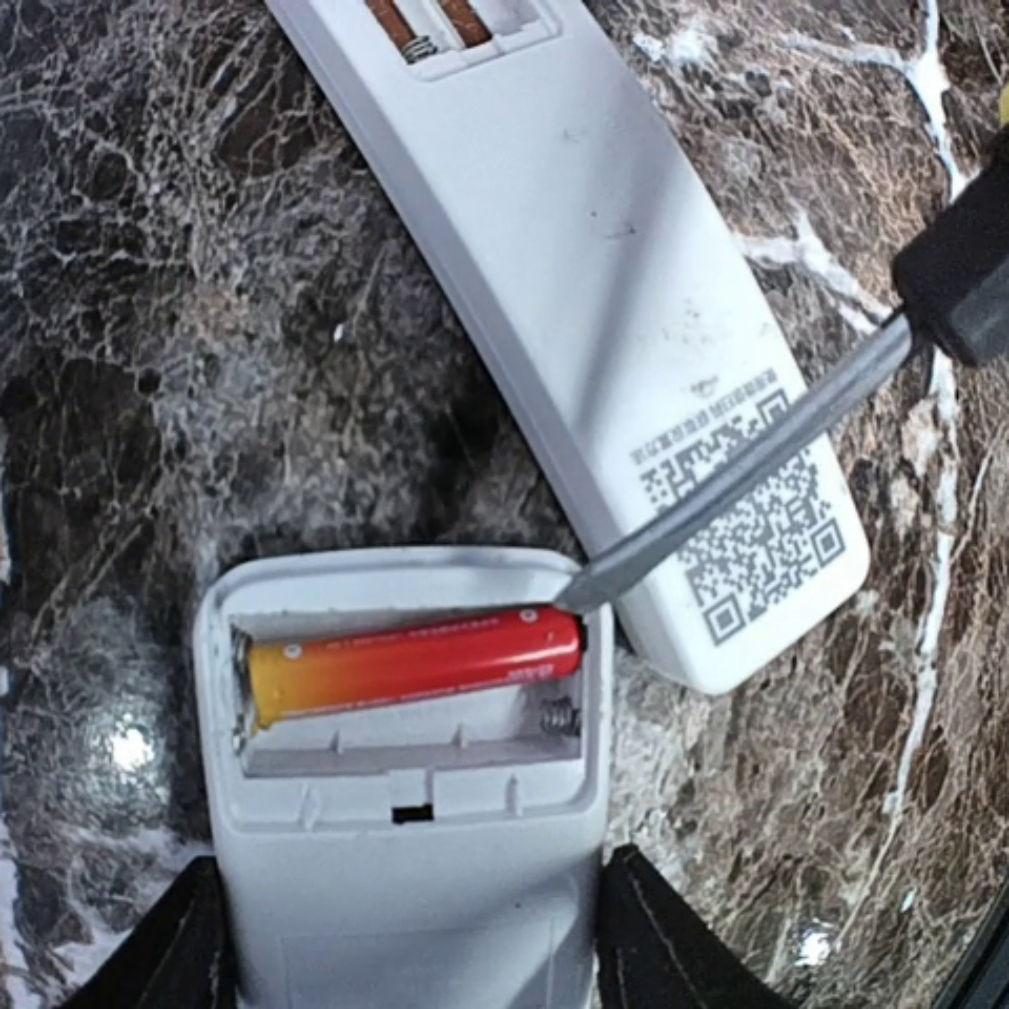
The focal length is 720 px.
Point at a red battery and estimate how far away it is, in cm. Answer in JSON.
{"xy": [528, 642], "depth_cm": 8.9}
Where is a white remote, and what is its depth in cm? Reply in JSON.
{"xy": [556, 209], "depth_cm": 8.1}
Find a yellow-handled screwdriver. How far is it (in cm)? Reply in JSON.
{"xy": [999, 257], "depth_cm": 3.9}
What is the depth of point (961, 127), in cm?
11.3
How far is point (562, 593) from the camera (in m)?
0.086
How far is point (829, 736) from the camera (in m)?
0.112
